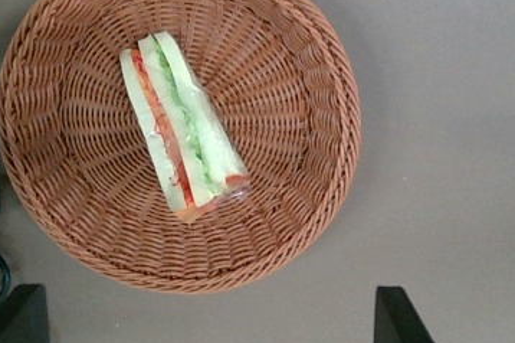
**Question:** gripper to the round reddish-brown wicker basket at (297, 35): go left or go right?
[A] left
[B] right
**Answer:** B

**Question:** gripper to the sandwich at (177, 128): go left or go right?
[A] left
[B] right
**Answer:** A

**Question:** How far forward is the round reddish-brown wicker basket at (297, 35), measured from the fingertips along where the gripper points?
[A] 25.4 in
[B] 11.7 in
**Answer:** B

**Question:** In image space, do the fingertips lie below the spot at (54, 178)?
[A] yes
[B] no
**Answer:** A

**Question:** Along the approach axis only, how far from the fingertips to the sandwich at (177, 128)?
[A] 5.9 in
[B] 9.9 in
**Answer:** B

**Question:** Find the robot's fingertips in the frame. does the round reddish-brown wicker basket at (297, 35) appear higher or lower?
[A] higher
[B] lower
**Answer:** A

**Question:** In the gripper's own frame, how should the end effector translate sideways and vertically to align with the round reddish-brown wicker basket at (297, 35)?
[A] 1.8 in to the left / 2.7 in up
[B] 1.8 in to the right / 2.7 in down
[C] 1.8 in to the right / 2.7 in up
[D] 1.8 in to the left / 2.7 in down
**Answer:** C

